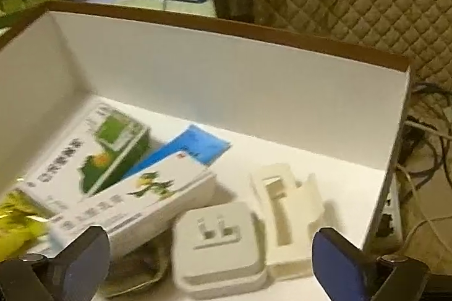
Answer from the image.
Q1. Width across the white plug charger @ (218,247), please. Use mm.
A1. Around 63 millimetres across.

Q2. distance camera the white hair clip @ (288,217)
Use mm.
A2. About 313 millimetres from the camera.

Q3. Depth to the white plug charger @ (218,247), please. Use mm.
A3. About 304 millimetres from the camera.

